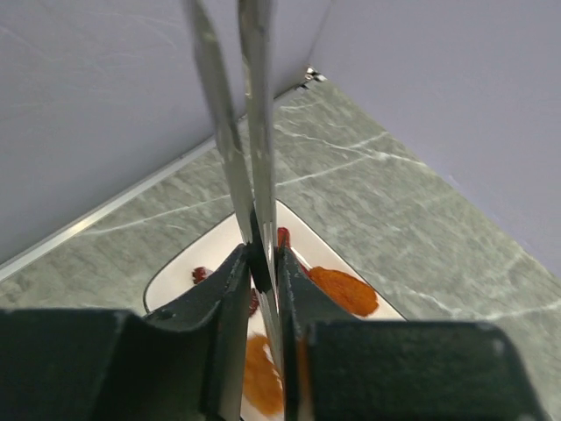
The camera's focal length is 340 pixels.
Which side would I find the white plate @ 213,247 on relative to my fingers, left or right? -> left
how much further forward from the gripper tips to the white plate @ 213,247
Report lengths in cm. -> 8.2
